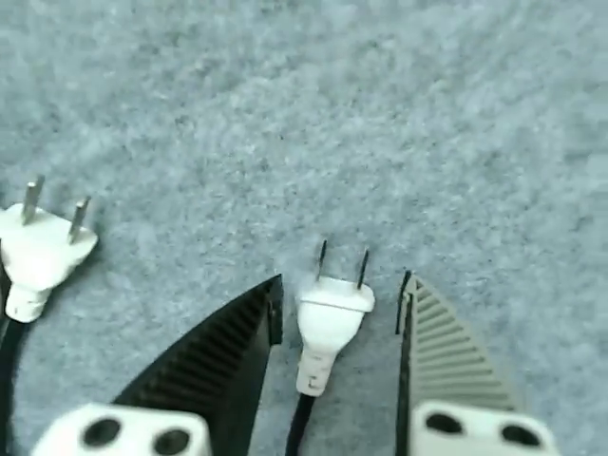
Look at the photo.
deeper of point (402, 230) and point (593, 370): Point (593, 370).
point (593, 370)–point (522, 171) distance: 3 inches.
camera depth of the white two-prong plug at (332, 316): 5 inches.
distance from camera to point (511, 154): 5 inches.
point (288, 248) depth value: 5 inches.
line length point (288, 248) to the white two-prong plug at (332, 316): 1 inch.
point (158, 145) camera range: 5 inches.
